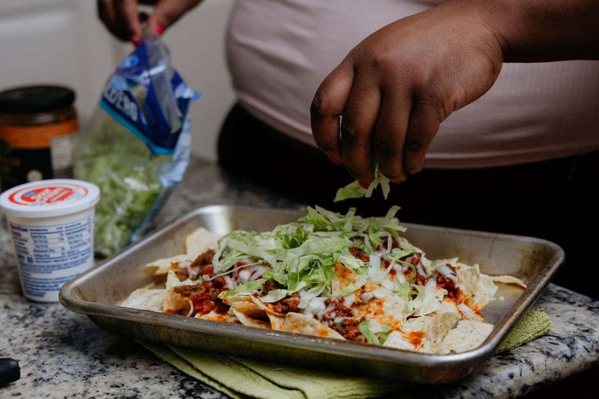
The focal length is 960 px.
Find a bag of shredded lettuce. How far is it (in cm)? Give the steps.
Pixel: (136, 145)
Edge pixels: (110, 254), (159, 39)
Size in pixels = √((159 − 110)² + (254 − 39)²) = 221 px
Actual size ≈ 19.3 cm
Distance = focal length × actual size / size in pixels = 960 × 19.3 / 221 = 83.8 cm
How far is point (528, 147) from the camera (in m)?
0.766
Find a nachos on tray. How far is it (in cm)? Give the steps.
Pixel: (327, 284)
Edge pixels: (145, 269), (522, 287)
Size in pixels = √((522 − 145)² + (287 − 269)²) = 377 px
Actual size ≈ 26.4 cm
Distance = focal length × actual size / size in pixels = 960 × 26.4 / 377 = 67.2 cm
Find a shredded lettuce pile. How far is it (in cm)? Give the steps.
Pixel: (313, 252)
Edge pixels: (212, 263), (412, 249)
Size in pixels = √((412 − 212)² + (263 − 249)²) = 200 px
Actual size ≈ 14.5 cm
Distance = focal length × actual size / size in pixels = 960 × 14.5 / 200 = 69.6 cm
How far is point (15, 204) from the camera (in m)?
0.711
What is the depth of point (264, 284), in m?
0.669
